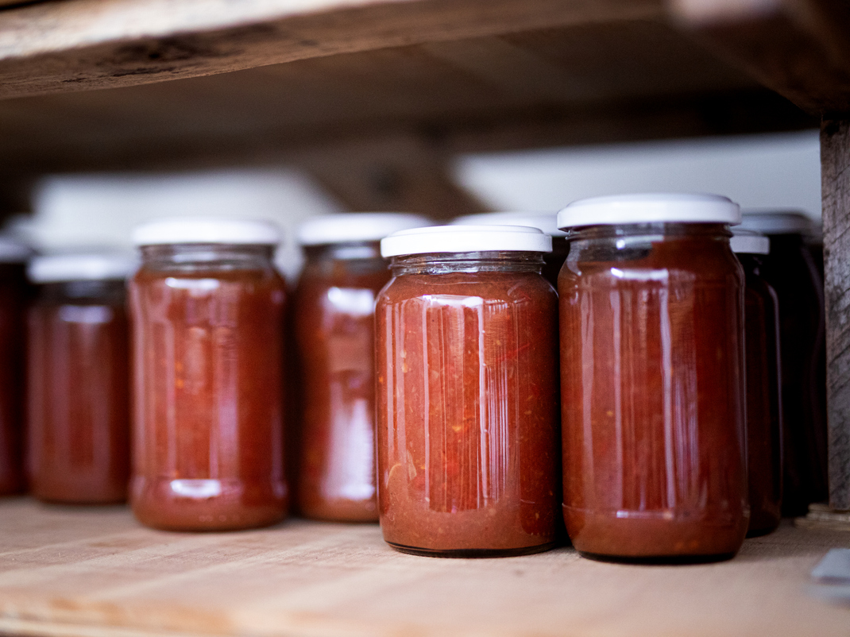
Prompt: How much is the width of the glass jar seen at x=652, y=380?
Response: The real-world width of the glass jar seen at x=652, y=380 is close to 6.9 cm.

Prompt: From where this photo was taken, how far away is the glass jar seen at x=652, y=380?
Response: The depth of the glass jar seen at x=652, y=380 is 54.4 cm.

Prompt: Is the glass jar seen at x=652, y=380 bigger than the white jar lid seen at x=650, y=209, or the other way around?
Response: The bigger of the two, the glass jar seen at x=652, y=380 or the white jar lid seen at x=650, y=209, is the glass jar.

